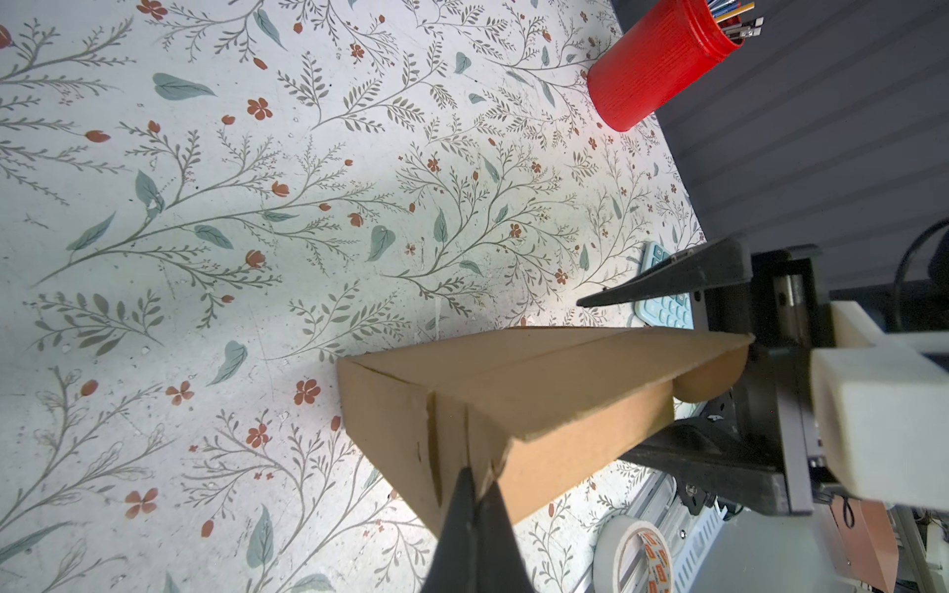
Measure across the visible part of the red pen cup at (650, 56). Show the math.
Real size: about 10.0 cm
Edges: (629, 30), (679, 91)
Apparent size = sqrt((679 - 629)^2 + (91 - 30)^2) = 79 px
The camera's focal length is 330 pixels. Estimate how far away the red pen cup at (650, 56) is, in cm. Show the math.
Depth = focal length * real size / apparent size = 330 * 10.0 / 79 = 41.8 cm
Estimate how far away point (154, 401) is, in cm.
19.2
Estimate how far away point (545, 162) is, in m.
0.408
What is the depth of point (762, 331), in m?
0.172
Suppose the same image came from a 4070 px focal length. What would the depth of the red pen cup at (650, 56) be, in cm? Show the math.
Depth = focal length * real size / apparent size = 4070 * 10.0 / 79 = 515.2 cm
